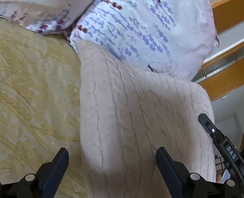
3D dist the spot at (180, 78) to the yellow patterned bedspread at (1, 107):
377 mm
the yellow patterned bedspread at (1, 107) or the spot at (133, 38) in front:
The yellow patterned bedspread at (1, 107)
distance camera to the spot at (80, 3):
172 mm
